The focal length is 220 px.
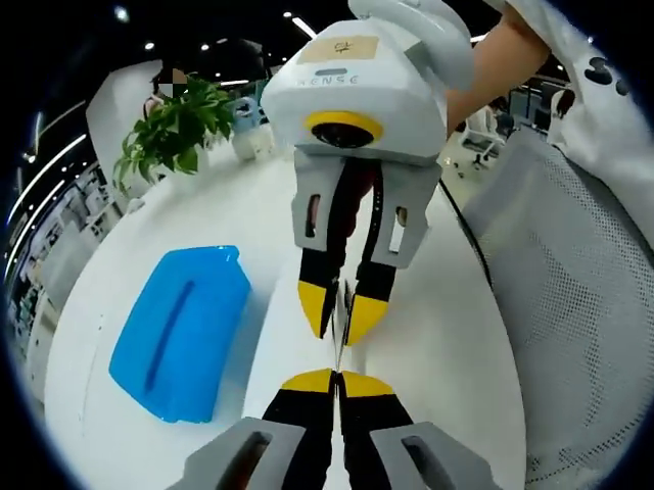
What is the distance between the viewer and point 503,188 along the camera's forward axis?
19.2cm

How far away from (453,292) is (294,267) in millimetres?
169

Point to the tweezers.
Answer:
(343, 338)

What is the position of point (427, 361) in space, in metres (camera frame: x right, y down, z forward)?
(0.071, 0.078, 0.149)

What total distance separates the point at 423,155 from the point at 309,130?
0.048 metres

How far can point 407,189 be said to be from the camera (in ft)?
0.352

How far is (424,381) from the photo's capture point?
0.455ft

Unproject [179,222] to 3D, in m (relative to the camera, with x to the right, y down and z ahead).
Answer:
(-0.348, -0.092, 0.375)

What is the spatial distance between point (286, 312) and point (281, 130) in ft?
0.536

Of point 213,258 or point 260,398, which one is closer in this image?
point 260,398

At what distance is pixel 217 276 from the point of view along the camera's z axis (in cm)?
22.5

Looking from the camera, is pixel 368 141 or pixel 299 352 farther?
pixel 299 352

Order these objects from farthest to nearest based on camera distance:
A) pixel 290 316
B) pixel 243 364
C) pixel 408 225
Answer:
pixel 290 316, pixel 243 364, pixel 408 225

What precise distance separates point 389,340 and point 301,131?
16.0 centimetres

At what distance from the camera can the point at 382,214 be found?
0.115 metres

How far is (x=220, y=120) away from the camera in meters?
0.423

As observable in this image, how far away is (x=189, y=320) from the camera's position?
19.7 centimetres

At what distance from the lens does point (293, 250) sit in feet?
0.843
